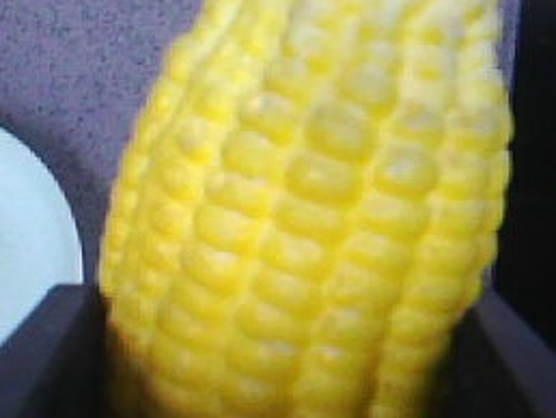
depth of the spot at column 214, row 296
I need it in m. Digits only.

0.104

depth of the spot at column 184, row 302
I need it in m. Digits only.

0.106

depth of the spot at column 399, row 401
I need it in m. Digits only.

0.109

